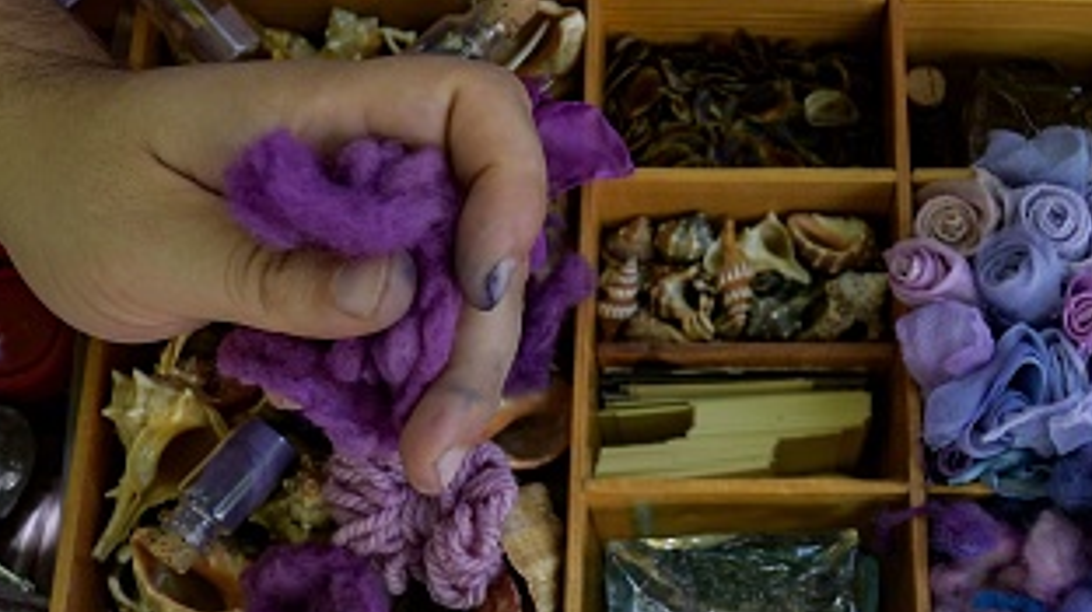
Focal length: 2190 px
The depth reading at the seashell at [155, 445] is 54.0cm.
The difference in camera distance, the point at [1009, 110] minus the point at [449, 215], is 14.7cm.
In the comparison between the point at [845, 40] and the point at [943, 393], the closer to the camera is the point at [943, 393].
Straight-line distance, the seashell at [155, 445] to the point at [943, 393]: 19.4cm.
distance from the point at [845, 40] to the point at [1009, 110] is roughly 5.2cm
